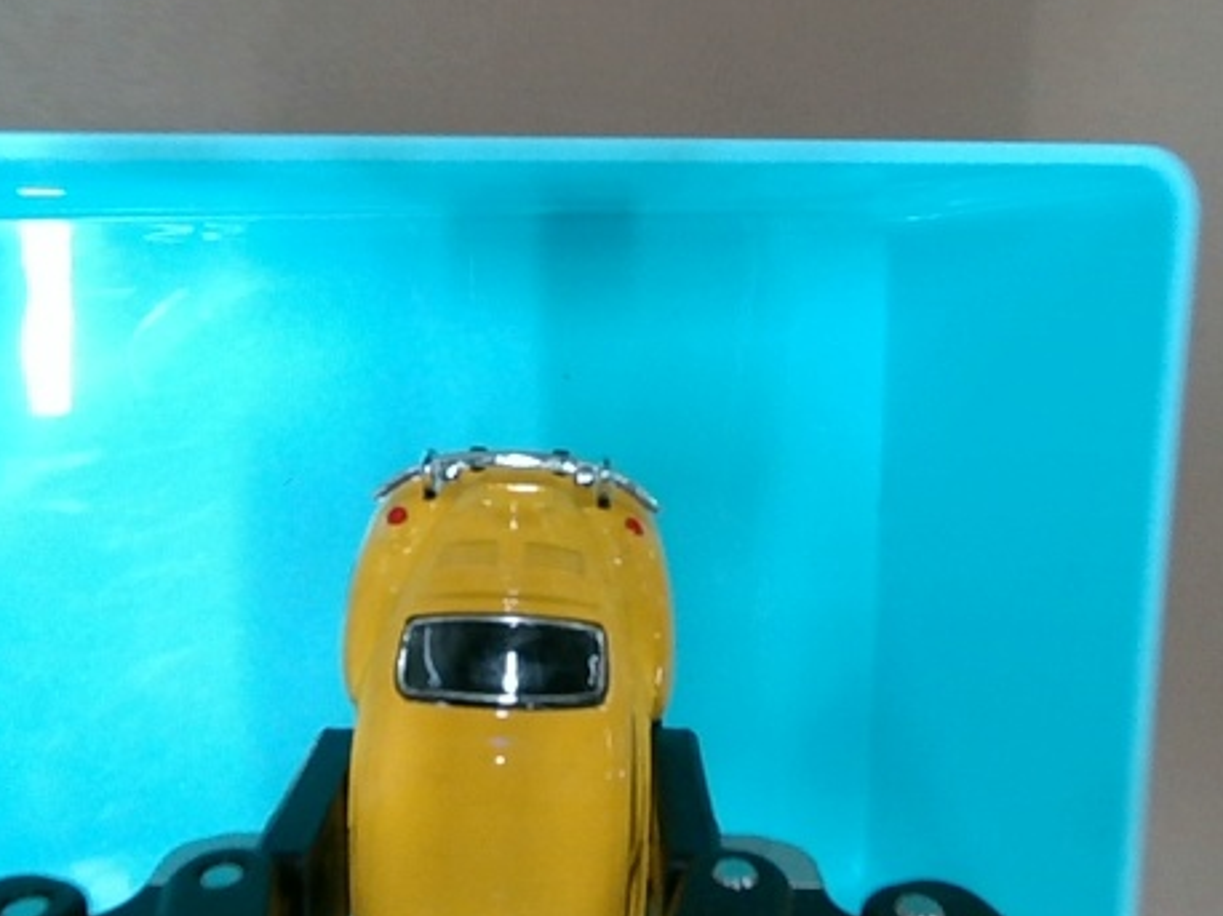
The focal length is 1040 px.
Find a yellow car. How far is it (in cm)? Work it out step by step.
Pixel: (511, 612)
Edges: (357, 736), (651, 740)
Size in pixels = √((651 - 357)² + (740 - 736)²) = 294 px
True size ≈ 3.8 cm
Depth = focal length · true size / size in pixels = 1040 · 3.8 / 294 = 13.4 cm
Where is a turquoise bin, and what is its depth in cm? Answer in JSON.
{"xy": [65, 404], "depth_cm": 22.7}
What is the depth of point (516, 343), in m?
0.247
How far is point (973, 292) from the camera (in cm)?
23.9
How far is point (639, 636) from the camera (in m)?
0.145
